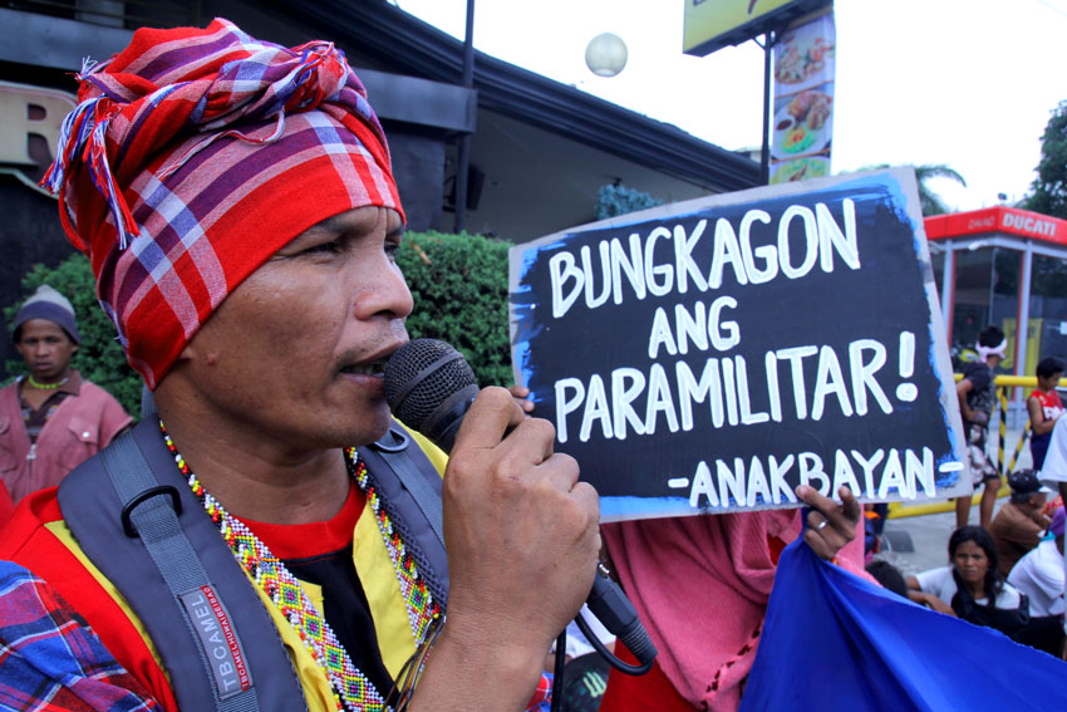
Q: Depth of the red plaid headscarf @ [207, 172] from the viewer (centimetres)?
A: 51.0 cm.
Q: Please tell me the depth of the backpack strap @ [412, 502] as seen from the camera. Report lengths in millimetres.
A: Its depth is about 579 mm.
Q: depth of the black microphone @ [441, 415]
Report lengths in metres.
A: Looks like 0.511 m.
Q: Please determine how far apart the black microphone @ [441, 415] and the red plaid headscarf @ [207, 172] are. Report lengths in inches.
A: Just about 7.2 in.
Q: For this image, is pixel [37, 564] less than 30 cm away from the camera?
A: No
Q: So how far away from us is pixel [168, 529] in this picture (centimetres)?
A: Pixel [168, 529] sits about 48.0 cm away.
